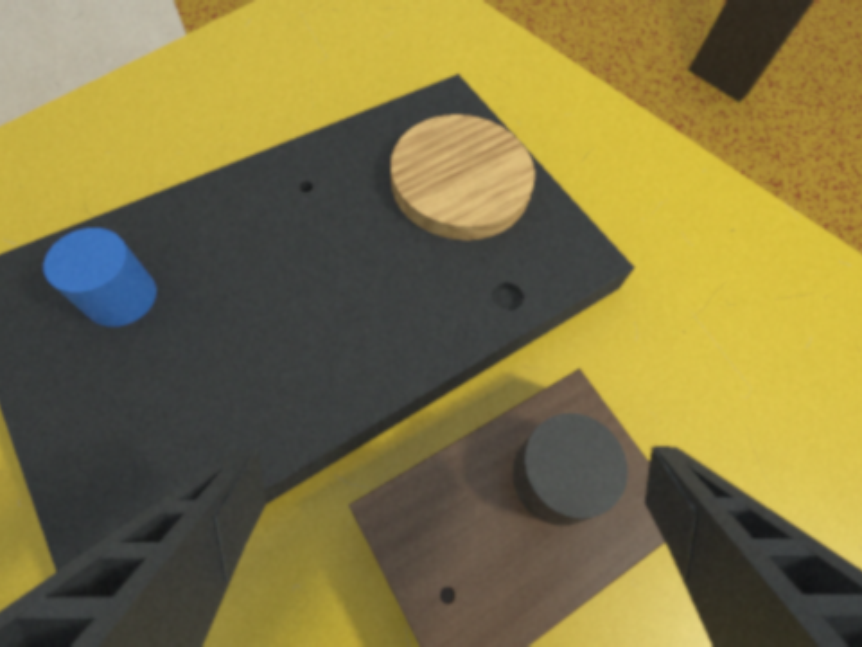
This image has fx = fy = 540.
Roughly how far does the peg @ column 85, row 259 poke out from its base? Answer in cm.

2.2 centimetres

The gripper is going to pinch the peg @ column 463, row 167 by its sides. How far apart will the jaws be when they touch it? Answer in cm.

5.3 centimetres

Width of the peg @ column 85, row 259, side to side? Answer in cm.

2.2 centimetres

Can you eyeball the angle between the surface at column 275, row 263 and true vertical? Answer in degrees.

90 deg

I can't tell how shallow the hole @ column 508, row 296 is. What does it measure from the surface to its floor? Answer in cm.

0.4 centimetres

